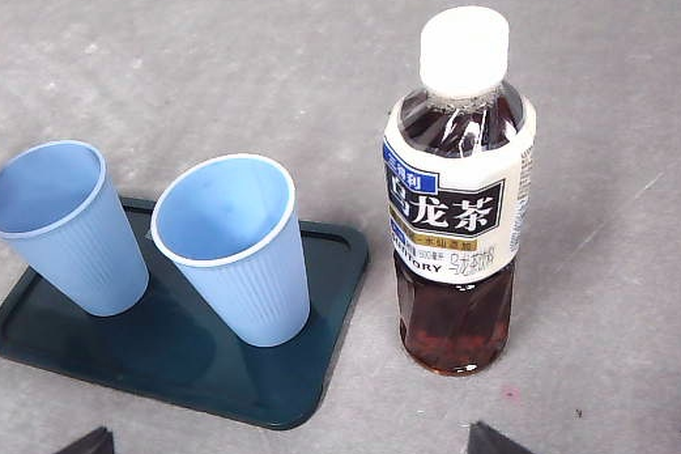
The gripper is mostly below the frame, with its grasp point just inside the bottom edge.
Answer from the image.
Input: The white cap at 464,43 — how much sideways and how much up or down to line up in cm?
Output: Depth aside, aligning with the white cap at 464,43 needs a move of 6.0 cm to the right and 8.2 cm up.
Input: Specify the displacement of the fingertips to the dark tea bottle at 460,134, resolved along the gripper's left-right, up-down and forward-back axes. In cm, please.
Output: The displacement from the fingertips to the dark tea bottle at 460,134 in the end-effector frame is 6.3 cm to the right, 5.1 cm up and 12.6 cm forward.
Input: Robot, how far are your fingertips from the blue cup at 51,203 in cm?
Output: Measured at the fingertips, my distance to the blue cup at 51,203 is 34.7 cm.
